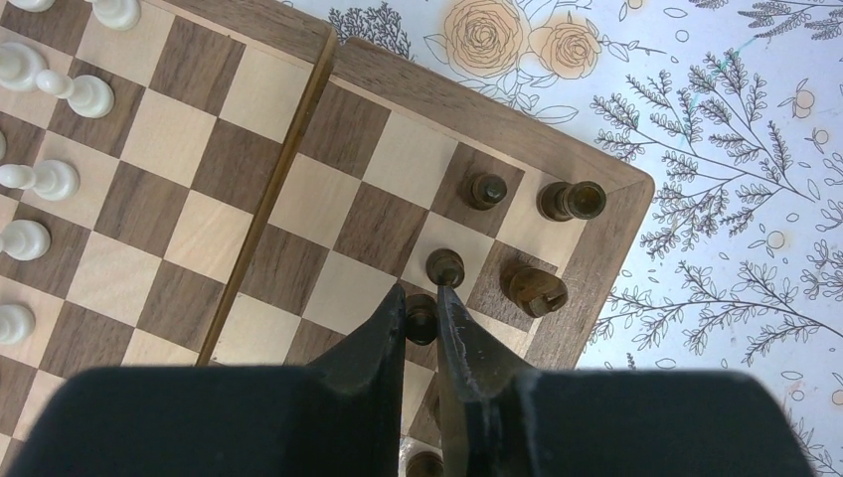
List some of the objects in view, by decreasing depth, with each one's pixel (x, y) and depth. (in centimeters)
1. wooden chess board: [254, 184]; 17.2 cm
2. white chess pawn: [17, 322]; 16.7 cm
3. white chess pawn: [22, 239]; 16.3 cm
4. white chess pawn: [51, 180]; 16.1 cm
5. white chess pawn: [89, 96]; 16.0 cm

